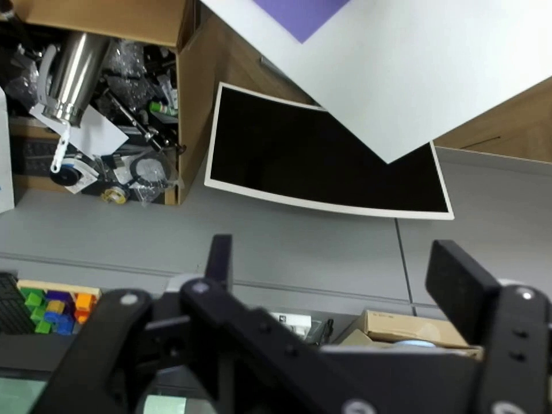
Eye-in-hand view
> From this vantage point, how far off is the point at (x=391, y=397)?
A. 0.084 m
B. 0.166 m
A
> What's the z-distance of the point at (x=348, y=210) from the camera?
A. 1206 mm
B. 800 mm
A
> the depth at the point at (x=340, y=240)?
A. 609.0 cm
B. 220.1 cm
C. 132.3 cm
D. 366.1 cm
C
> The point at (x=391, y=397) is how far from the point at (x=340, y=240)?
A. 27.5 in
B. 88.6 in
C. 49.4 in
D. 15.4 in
C
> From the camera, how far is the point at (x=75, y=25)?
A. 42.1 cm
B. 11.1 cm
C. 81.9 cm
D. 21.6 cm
C
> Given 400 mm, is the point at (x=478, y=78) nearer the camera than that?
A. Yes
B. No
B
